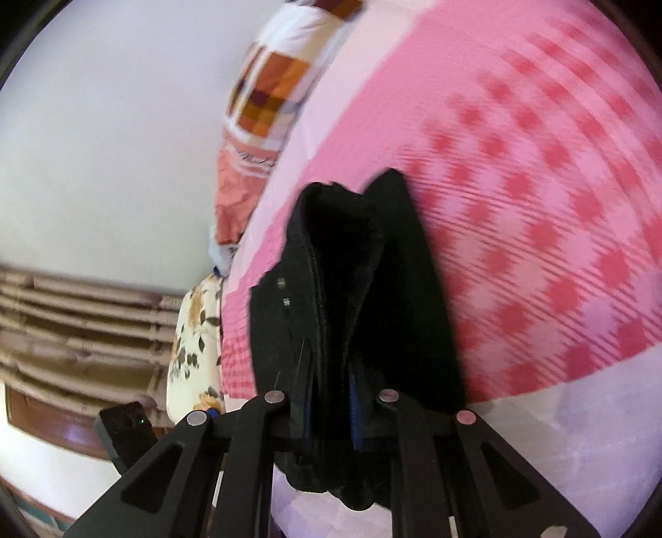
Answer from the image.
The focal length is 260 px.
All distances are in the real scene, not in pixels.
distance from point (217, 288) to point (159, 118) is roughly 603 mm
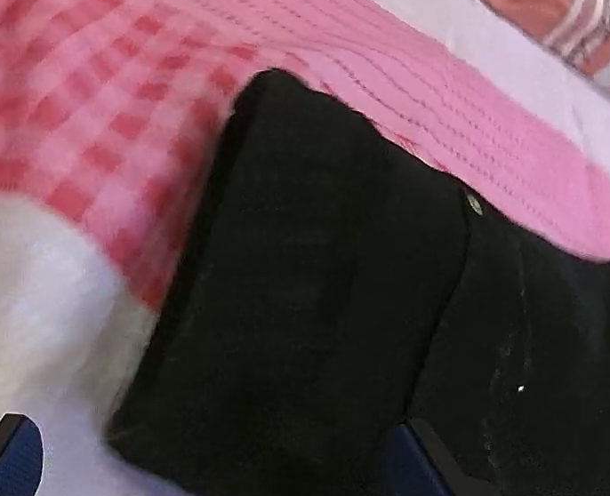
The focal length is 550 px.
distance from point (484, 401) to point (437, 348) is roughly 35 mm
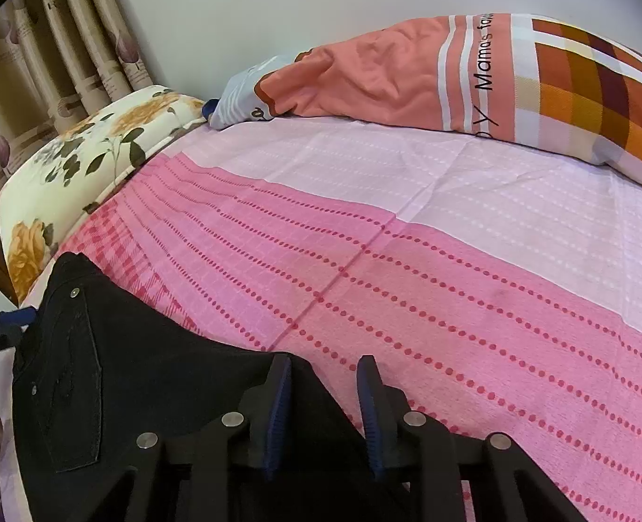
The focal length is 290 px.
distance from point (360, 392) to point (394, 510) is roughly 47 mm
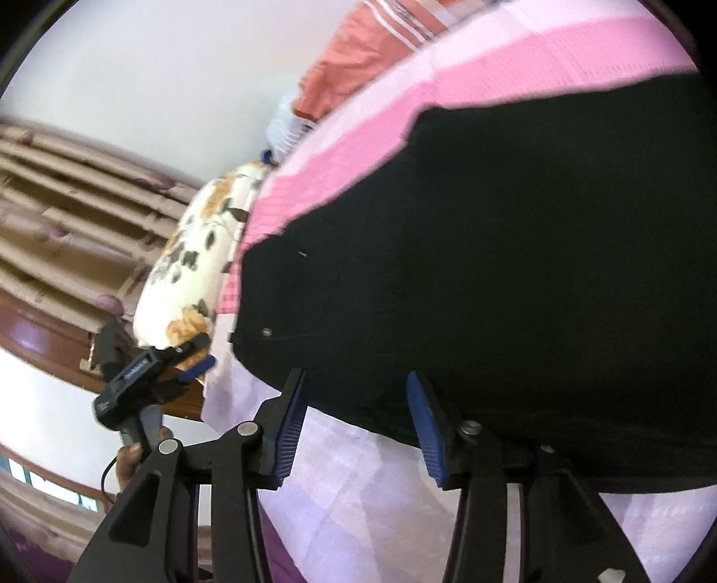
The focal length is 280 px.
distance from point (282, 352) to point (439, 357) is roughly 152 mm
